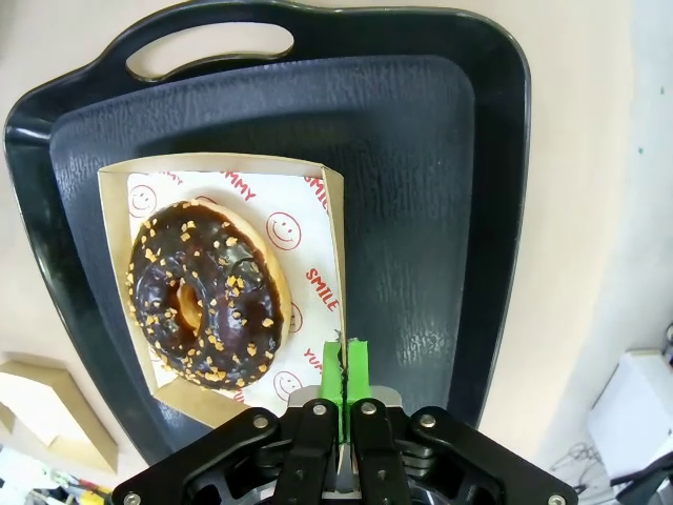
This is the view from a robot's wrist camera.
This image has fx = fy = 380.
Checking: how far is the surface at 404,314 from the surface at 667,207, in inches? 54.9
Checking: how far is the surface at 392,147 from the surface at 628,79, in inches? 5.6
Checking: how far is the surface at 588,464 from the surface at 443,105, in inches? 96.8
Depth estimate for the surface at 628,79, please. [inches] 5.9
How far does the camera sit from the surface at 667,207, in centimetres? 100.3
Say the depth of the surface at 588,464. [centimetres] 170.6
